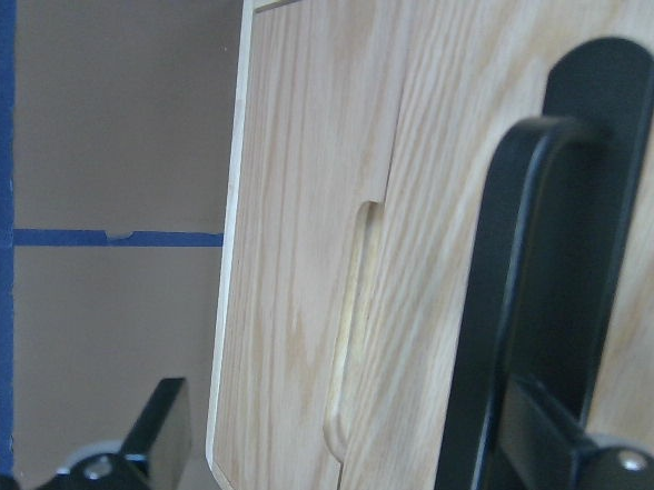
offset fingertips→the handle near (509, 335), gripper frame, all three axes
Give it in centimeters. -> Right by 4.0 cm, up by 2.6 cm, back by 2.2 cm.
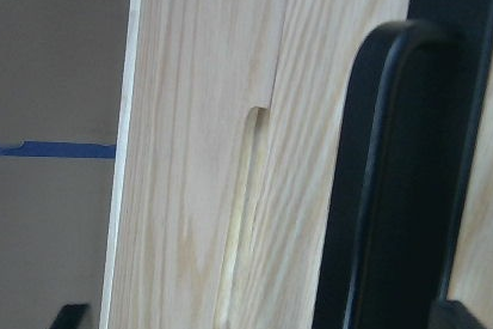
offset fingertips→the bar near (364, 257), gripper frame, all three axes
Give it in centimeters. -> Right by 2.8 cm, up by 2.0 cm, back by 0.4 cm.
